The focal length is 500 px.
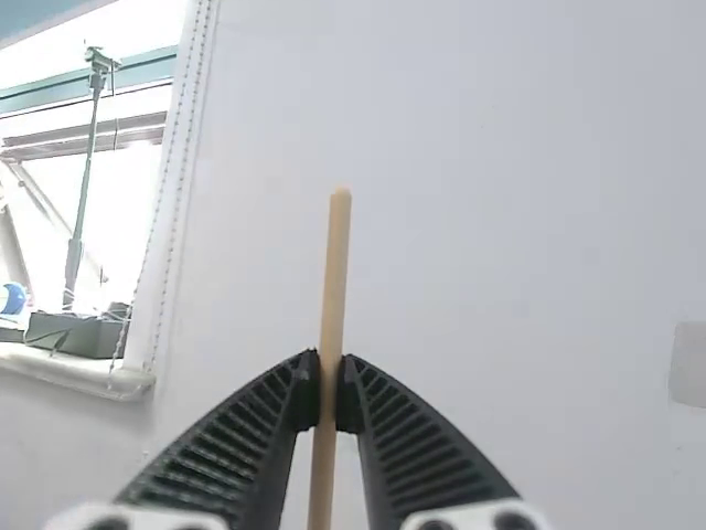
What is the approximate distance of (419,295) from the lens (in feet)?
1.581

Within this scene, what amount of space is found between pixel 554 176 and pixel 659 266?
0.112 metres

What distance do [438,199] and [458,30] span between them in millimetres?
178

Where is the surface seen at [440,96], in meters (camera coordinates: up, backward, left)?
(0.172, -0.507, -0.078)

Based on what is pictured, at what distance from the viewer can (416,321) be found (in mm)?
480

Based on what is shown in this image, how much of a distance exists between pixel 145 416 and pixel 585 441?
53.0 centimetres

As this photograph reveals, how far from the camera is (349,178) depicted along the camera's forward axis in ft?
1.801

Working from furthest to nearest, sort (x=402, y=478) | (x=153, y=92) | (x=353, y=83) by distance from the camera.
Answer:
(x=153, y=92) > (x=353, y=83) > (x=402, y=478)

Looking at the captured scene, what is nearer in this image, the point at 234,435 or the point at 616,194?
the point at 234,435

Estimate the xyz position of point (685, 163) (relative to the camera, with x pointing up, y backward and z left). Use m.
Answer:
(0.079, -0.389, -0.250)

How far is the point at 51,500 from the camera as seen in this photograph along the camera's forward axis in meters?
0.722

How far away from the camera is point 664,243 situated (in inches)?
15.34

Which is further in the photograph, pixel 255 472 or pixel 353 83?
pixel 353 83

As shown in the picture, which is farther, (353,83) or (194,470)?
(353,83)

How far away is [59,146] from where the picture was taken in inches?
54.27

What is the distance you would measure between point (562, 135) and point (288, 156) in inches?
12.16

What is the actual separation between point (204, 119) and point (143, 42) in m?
0.546

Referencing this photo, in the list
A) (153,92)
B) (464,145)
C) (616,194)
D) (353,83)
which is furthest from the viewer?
(153,92)

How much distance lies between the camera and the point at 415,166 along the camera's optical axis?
1.668 ft

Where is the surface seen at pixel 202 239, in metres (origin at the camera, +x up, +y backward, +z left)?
(0.035, -0.647, 0.211)

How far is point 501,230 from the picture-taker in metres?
0.453

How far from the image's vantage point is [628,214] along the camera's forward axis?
40.4cm

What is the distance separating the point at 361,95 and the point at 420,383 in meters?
0.319
